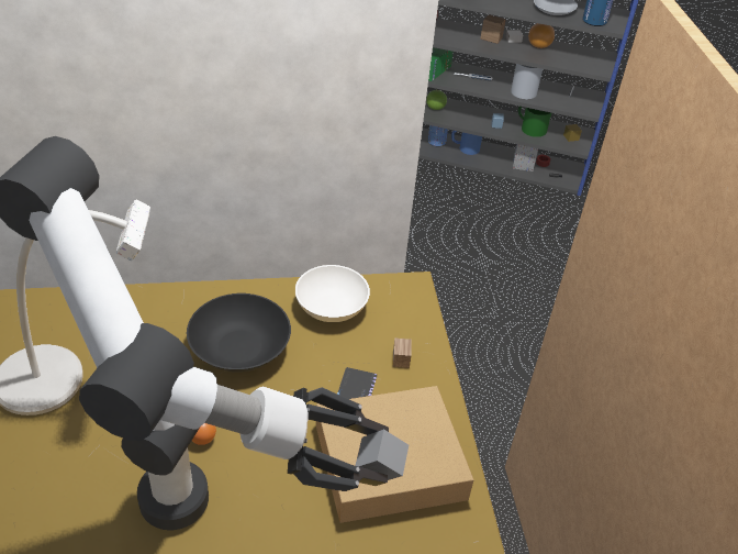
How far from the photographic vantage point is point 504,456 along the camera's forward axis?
2153 millimetres

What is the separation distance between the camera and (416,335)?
1.49 metres

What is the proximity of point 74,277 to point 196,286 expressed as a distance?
2.407 ft

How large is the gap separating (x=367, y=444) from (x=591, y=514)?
0.79 meters

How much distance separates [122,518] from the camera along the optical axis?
3.926 feet

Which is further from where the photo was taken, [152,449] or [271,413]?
[152,449]

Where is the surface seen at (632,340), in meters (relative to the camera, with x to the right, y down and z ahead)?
(0.423, 0.102, 1.394)

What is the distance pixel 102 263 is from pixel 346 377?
2.141 feet

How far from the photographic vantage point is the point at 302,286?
152.3cm

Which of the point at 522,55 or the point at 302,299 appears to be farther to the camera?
the point at 522,55

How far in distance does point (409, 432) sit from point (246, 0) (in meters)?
0.78

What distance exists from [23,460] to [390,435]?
619 mm

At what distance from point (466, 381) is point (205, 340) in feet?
3.45

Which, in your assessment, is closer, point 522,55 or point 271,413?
point 271,413

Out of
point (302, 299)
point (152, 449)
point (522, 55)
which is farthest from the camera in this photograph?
point (522, 55)

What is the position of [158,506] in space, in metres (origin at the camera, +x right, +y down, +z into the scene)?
(-0.293, 0.319, 1.176)

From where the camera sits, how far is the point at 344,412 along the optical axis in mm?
969

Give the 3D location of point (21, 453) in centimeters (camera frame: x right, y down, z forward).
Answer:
(-52.3, 26.5, 126.2)

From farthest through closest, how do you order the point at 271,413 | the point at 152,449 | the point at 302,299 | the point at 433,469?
the point at 302,299, the point at 433,469, the point at 152,449, the point at 271,413

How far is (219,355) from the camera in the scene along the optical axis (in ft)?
4.67

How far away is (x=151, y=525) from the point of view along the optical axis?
1.19 m

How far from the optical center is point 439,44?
275.4 centimetres

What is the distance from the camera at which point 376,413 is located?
1.29 meters
